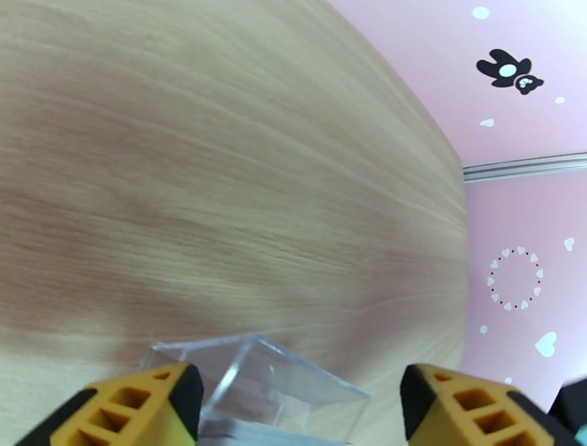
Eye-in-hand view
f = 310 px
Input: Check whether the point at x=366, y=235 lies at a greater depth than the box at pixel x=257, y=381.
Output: yes
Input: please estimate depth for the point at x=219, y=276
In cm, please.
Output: 16.3
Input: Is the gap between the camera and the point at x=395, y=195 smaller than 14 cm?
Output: no
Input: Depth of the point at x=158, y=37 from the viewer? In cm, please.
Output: 13.6
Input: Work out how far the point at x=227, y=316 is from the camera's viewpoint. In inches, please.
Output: 6.5
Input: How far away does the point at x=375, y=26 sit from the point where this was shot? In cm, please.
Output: 31.5
